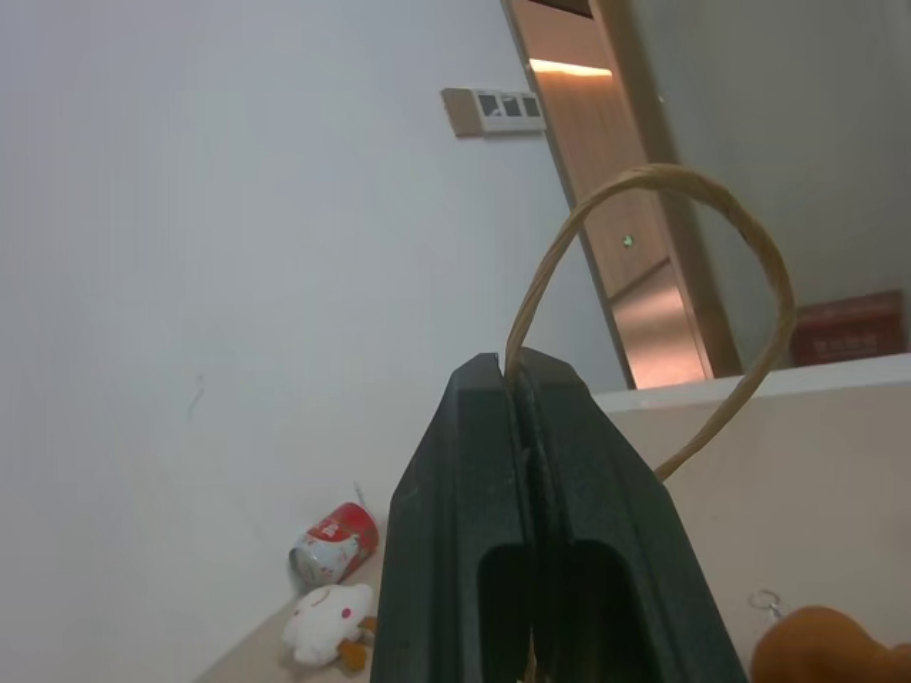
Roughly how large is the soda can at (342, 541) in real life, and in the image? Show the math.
Actual size ≈ 9.5 cm
Edges: (298, 574), (371, 520)
Apparent size = √((371 - 298)² + (574 - 520)²) = 91 px
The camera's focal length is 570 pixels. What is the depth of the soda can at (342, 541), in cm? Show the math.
Depth = focal length × actual size / apparent size = 570 × 9.5 / 91 = 59.5 cm
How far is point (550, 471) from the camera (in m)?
0.07
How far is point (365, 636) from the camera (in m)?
0.48
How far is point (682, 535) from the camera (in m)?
0.06
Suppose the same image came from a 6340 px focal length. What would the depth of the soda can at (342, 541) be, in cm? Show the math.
Depth = focal length × actual size / apparent size = 6340 × 9.5 / 91 = 661.9 cm
